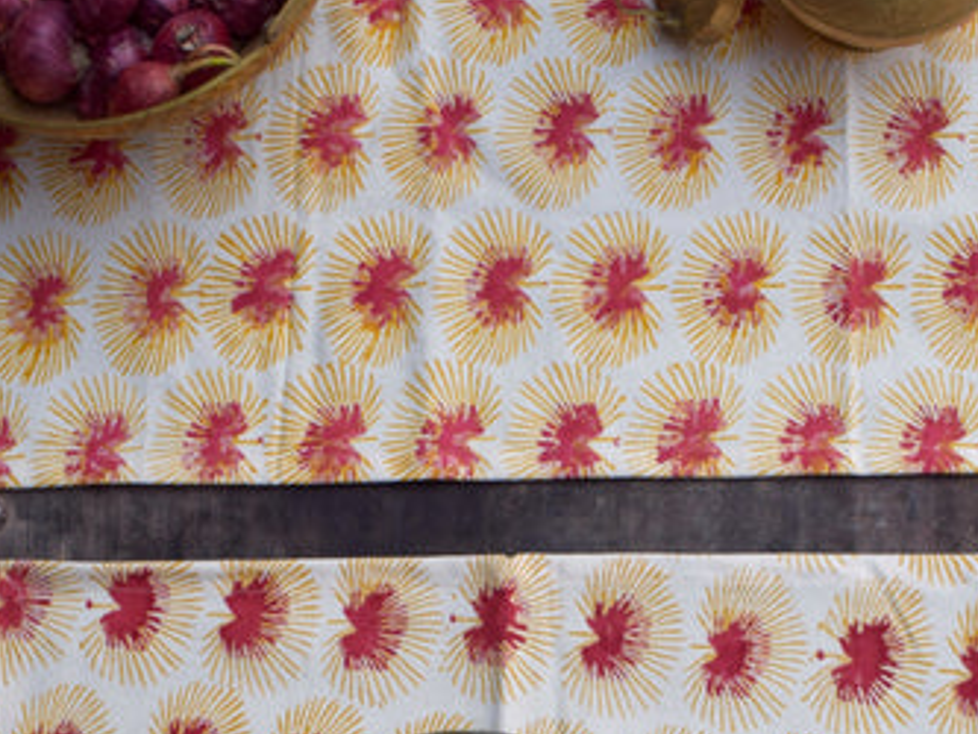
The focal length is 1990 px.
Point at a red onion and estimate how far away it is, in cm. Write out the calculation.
Position in the image: (45, 54)
Endpoints: (45, 1), (45, 104)
Apparent size = 104 - 1 = 103 px
Actual size ≈ 4.5 cm
Depth = focal length · actual size / apparent size = 1990 · 4.5 / 103 = 86.9 cm
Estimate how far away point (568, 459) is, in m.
0.93
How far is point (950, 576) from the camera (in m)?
0.92
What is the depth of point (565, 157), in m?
0.94
